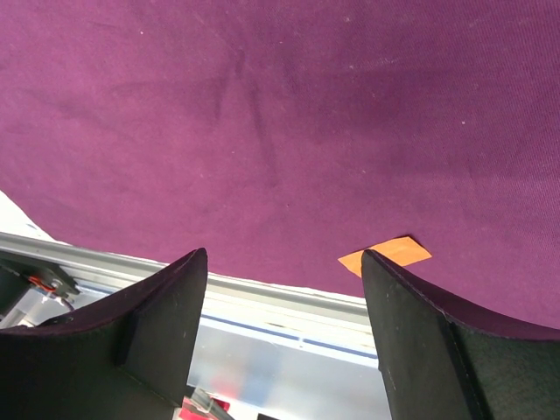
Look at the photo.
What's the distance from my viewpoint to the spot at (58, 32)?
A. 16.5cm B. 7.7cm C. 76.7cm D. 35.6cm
A
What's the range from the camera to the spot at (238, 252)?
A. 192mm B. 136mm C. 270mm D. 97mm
C
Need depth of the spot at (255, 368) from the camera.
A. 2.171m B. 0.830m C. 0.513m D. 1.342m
C
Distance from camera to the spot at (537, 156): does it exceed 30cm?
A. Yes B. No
B
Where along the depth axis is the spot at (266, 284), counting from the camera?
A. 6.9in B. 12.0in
B
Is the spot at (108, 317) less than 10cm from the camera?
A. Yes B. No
A
